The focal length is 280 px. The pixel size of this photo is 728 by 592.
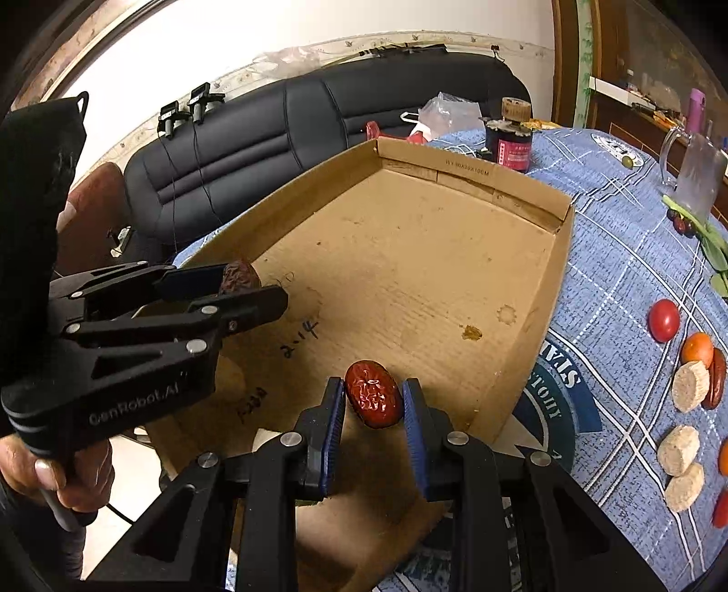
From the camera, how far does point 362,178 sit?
26.2 cm

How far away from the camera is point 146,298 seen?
0.121 meters

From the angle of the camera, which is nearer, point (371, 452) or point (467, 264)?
point (371, 452)

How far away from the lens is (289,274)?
7.59 inches

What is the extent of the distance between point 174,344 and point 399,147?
0.260 m

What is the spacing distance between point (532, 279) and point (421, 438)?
149 mm

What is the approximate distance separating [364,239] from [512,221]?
0.417ft

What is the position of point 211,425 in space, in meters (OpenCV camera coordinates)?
(-0.092, 0.064, 0.133)

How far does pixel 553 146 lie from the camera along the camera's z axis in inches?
11.33

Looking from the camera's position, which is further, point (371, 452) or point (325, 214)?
point (325, 214)

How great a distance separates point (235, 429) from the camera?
131mm

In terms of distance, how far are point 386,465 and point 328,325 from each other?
85 mm

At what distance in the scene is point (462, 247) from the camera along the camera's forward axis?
0.194 metres

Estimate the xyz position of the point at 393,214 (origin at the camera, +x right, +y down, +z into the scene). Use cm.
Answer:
(1.9, -8.2, 22.3)

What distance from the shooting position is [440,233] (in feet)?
0.670

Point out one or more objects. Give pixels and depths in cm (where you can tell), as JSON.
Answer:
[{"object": "tray", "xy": [558, 255]}, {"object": "blue checked tablecloth", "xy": [628, 255]}, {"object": "shiny red date", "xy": [374, 400], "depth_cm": 11.0}]

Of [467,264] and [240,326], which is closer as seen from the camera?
[240,326]

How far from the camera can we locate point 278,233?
8.59 inches
